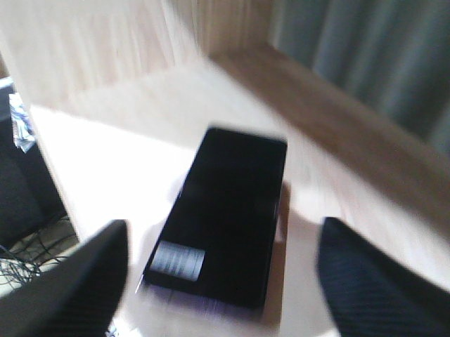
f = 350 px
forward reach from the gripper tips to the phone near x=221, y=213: 12 cm
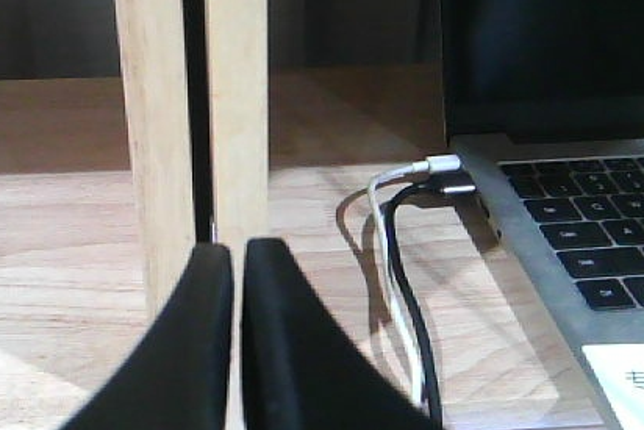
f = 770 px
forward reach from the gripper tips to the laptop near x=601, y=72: 31 cm
